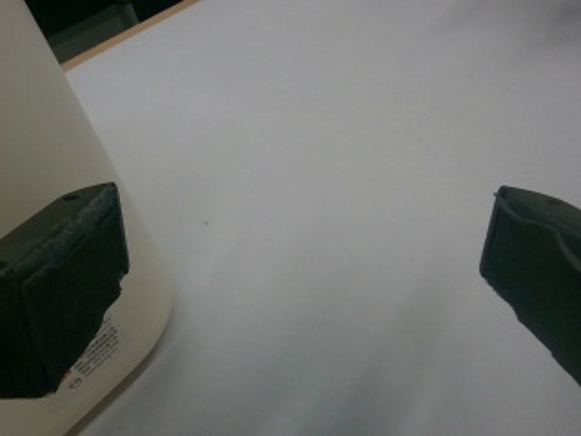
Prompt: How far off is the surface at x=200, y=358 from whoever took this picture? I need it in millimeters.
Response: 145mm or so.

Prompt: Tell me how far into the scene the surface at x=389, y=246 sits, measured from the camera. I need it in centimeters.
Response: About 17.0cm.

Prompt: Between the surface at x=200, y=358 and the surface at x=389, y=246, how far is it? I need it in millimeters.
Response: Around 89mm.

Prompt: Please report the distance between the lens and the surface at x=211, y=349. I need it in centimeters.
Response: That's 14.7cm.

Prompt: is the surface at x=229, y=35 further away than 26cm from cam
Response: Yes

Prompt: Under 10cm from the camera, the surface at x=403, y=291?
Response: No

